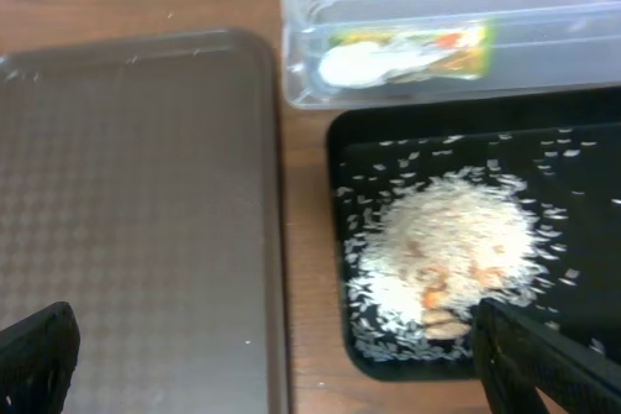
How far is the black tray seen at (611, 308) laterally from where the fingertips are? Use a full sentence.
The horizontal offset in the image from the tool tip to the black tray seen at (611, 308) is 0.234 m to the right.
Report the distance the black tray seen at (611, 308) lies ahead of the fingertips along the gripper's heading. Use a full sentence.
Depth-wise, along the approach, the black tray seen at (611, 308) lies in front of the fingers by 0.142 m.
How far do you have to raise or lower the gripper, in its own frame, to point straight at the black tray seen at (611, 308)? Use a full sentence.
For the arm to point straight at the black tray seen at (611, 308), its up/down shift in the end effector's frame is 0.115 m down.
